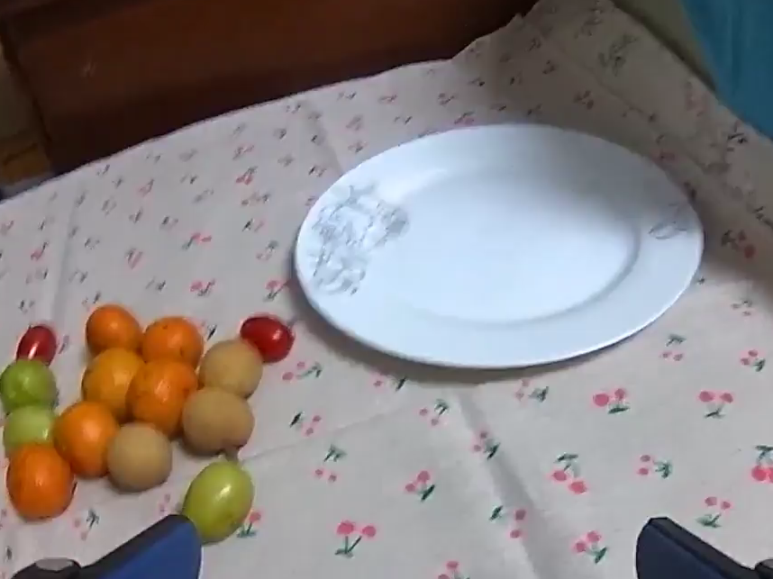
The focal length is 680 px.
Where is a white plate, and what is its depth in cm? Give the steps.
Location: (489, 245)
Opposite edges: (296, 261), (701, 231)
Size in pixels = sqrt((701 - 296)^2 + (261 - 231)^2) = 406 px
Real size ≈ 20.1 cm
Depth = focal length * real size / size in pixels = 680 * 20.1 / 406 = 33.7 cm
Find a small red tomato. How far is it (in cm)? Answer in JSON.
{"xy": [264, 334], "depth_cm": 29.6}
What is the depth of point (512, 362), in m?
0.266
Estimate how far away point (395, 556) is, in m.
0.229
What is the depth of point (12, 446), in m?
0.266
